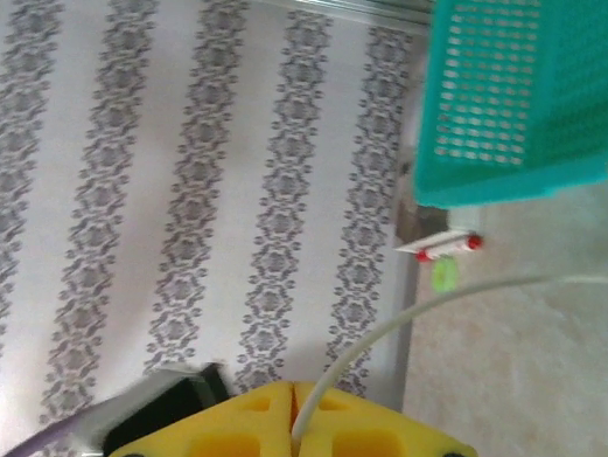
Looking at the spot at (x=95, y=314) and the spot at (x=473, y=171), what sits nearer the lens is the spot at (x=473, y=171).
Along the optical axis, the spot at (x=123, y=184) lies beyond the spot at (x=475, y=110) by 9.4 inches.
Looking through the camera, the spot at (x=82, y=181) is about 26.0 inches away.
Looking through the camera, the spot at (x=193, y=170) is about 27.1 inches away.
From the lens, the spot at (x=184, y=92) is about 27.2 inches away.
